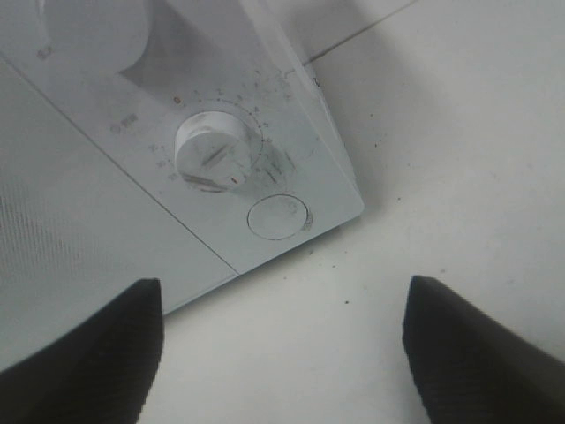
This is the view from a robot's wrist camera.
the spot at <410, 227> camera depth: 0.261m
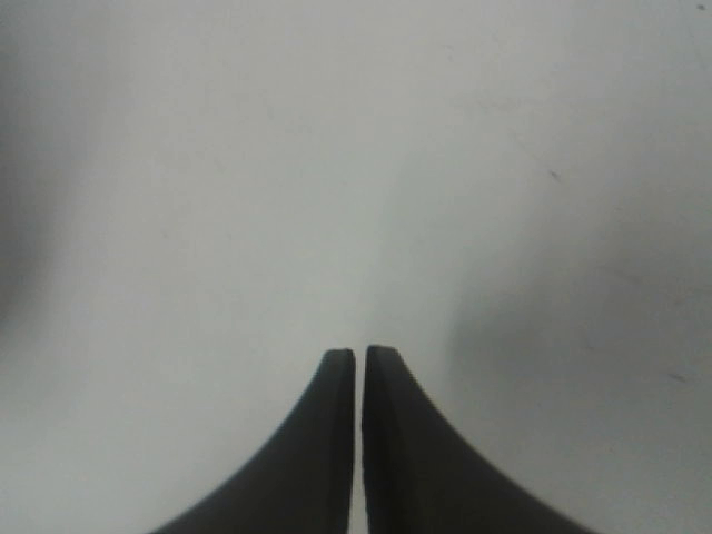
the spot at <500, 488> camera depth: 0.069m
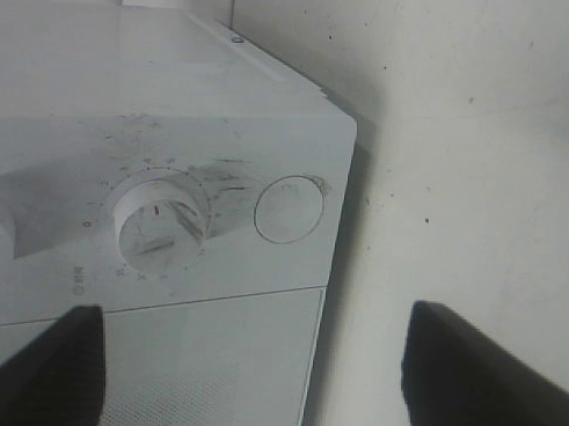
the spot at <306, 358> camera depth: 0.322m
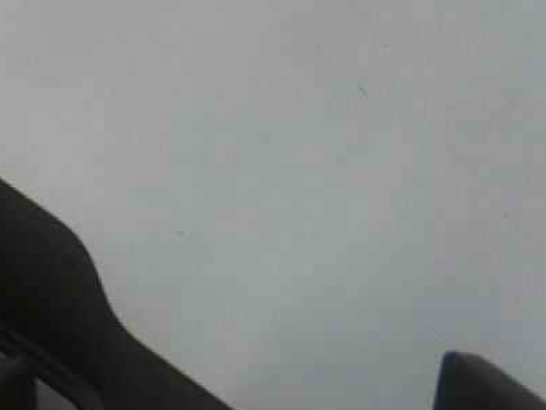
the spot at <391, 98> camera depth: 0.340m
